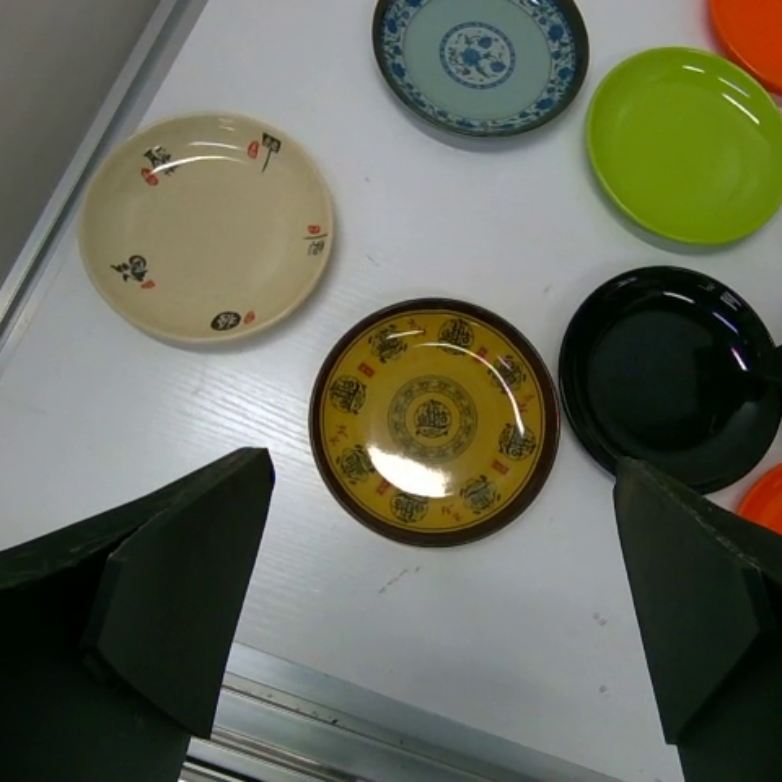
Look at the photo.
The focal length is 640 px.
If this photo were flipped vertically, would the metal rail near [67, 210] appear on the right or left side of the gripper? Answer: Left
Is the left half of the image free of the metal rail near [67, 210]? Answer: No
